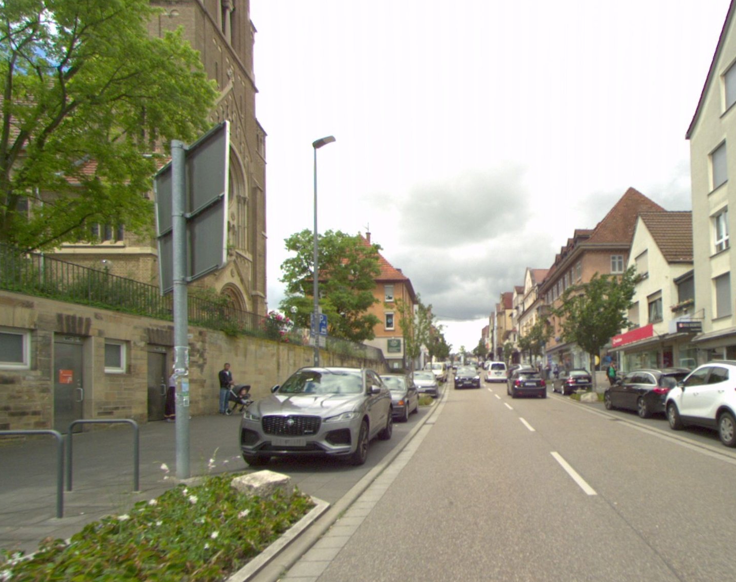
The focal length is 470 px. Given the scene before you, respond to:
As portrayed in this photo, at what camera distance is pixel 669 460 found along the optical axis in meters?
6.48

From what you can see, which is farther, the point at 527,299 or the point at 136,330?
the point at 527,299

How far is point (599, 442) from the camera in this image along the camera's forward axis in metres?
8.61

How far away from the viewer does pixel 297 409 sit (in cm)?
779

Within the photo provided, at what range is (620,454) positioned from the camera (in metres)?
7.27

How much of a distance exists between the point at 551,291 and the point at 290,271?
85.4 feet

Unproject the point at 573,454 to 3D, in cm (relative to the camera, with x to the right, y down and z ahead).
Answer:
(368, 288, 748)

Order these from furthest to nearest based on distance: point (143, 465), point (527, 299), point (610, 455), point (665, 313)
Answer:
point (527, 299) > point (665, 313) > point (143, 465) > point (610, 455)

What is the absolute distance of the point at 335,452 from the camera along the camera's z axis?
23.3 feet

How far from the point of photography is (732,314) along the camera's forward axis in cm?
1590

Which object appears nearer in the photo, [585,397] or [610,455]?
[610,455]

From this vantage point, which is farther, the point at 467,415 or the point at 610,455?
the point at 467,415

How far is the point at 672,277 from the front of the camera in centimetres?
2151

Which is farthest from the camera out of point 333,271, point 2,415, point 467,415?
point 333,271

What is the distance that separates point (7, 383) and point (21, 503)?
527 cm

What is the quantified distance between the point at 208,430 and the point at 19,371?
3.87 meters

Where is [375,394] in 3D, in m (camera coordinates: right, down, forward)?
(0.19, 1.91, 8.71)

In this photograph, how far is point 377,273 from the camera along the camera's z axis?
4773cm

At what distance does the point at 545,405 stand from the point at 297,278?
120ft

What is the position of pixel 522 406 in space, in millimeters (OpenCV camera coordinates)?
(5995, 4353, 16892)

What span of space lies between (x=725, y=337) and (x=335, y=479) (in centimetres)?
1769

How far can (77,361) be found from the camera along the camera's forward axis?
1304 centimetres

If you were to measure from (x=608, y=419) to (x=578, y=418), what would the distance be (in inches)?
35.9
